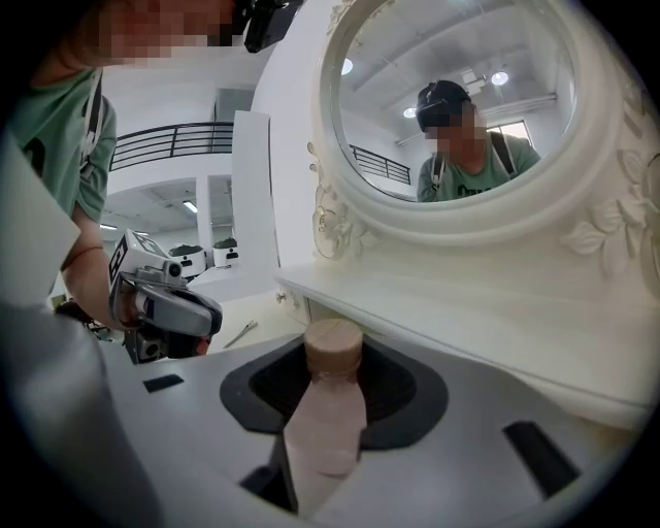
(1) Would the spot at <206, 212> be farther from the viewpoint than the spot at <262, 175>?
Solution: Yep.
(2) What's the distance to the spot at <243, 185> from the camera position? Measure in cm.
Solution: Around 84.6 cm.
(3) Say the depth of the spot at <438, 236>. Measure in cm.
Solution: Around 15.7 cm.
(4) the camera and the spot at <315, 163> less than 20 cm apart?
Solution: Nope.
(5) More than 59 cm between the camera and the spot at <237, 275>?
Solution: Yep.
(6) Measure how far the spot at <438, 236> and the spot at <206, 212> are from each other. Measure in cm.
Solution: Around 332.9 cm.
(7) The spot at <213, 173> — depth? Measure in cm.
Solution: Around 230.7 cm.
